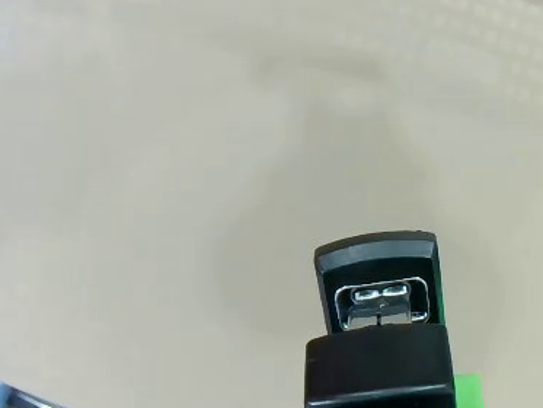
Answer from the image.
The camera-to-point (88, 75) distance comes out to 38 cm.
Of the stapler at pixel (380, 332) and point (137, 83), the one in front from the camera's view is the stapler at pixel (380, 332).
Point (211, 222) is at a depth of 39 cm.
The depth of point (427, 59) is 34 cm.
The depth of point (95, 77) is 38 cm.
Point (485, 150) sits 35 cm from the camera.
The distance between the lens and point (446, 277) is 37 cm.
